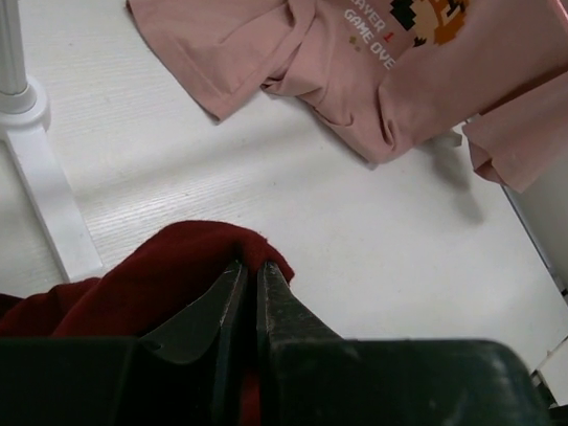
How do point (296, 283) and point (546, 310) compare, which is closer to the camera? Return JSON. -> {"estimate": "point (296, 283)"}
Does point (535, 248) appear closer to the camera than point (315, 37) in this picture? Return JSON. -> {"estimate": false}
Let me check the distance from point (546, 310) to point (535, 248). Measure in inches. Return JSON. -> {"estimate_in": 3.7}
